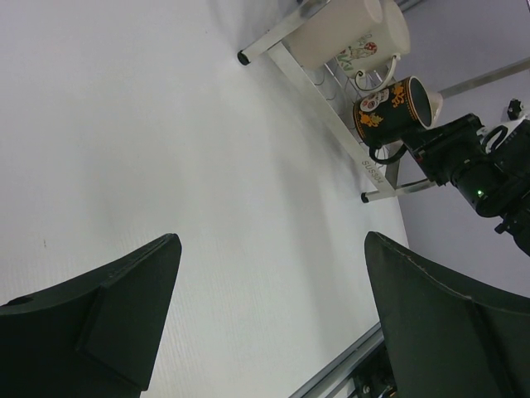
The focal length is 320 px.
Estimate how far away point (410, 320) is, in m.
0.099
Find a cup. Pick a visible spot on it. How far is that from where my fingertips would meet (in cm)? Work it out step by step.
Where the fingertips would meet: pixel (271, 241), depth ≈ 14.9 cm
Cup: pixel (382, 46), depth ≈ 56.5 cm
Ahead = object depth - fingertip depth = 56.5 - 14.9 = 41.6 cm
Right of the fingertips ≈ 19.8 cm
Down from the fingertips ≈ -28.9 cm
Total distance = √(ahead² + right² + down²) = √(41.6² + 19.8² + (-28.9)²) = 54.4 cm
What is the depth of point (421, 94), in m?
0.590
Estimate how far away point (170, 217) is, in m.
0.377
